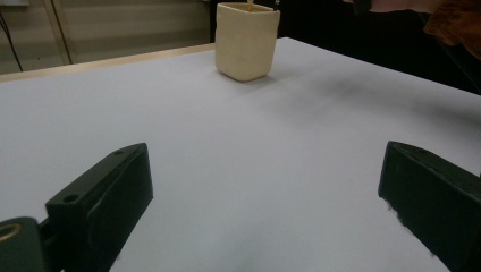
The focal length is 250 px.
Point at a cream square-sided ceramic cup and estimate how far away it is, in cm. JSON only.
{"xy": [246, 31], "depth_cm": 36.3}
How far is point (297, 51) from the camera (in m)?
0.612
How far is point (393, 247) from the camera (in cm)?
18.5
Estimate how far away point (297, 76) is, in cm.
46.8
